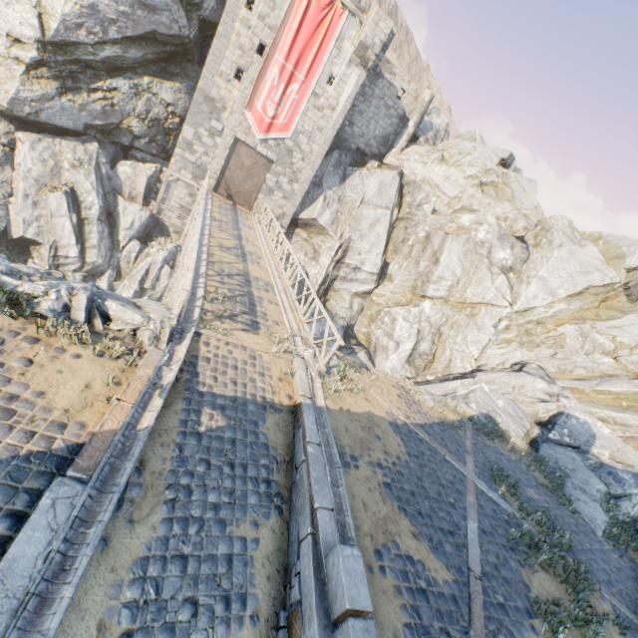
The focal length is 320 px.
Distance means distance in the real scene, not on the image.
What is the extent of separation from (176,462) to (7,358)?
3.11 m

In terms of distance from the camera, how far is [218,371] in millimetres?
7613

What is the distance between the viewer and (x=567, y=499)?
11297 millimetres

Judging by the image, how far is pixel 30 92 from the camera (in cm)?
1728

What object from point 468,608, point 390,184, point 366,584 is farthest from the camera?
point 390,184

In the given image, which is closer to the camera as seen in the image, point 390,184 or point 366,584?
point 366,584

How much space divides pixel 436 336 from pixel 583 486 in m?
11.9

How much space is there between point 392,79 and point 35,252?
27663 mm

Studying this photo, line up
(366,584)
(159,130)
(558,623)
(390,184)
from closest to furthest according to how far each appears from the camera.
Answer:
(366,584), (558,623), (159,130), (390,184)

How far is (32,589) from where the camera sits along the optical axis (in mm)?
3125

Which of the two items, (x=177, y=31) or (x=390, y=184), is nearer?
(x=177, y=31)

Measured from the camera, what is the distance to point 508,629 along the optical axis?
570 cm

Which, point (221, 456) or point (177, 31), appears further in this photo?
point (177, 31)

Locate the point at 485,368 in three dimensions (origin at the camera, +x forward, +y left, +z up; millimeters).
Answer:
(20828, -10902, -3222)

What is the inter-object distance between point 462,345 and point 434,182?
14.1m

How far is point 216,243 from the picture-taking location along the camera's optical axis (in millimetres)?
14195

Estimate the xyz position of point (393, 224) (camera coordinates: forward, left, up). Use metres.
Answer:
(26.39, -6.14, 7.79)

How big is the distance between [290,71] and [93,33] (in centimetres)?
1079

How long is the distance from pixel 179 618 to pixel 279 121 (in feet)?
80.6

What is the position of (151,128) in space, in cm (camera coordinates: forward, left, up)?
(2109, 1111, 1262)

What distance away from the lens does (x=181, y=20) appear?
61.9 ft

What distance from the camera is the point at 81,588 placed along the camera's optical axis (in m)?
3.97

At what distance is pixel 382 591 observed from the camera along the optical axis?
507 cm
